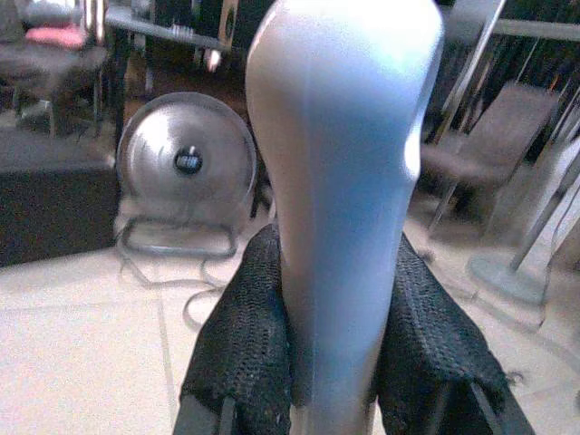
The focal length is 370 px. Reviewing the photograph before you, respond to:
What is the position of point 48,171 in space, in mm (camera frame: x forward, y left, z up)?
(909, 611, 115)

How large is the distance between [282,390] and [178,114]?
116.6 cm

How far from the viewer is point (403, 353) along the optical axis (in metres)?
0.06

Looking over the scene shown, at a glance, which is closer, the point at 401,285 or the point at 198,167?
the point at 401,285

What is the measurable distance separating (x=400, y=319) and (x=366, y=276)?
0.044 feet

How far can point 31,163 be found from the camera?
2.963 feet

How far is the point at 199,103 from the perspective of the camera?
1.14 m

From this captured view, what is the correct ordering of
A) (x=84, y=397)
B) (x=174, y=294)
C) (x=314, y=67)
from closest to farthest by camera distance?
(x=314, y=67) → (x=84, y=397) → (x=174, y=294)

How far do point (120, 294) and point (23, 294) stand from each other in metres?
0.22

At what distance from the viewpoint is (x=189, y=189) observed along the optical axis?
45.27 inches

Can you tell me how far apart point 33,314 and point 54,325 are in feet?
0.20

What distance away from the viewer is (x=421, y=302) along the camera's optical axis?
6.5cm

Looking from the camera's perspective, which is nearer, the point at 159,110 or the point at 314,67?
the point at 314,67

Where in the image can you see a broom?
[339,180]

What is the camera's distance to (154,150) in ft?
3.58

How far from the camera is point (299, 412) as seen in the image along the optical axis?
75mm

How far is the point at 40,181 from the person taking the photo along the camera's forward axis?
90.7 cm

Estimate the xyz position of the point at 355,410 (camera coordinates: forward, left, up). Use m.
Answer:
(0.073, -0.012, -0.038)
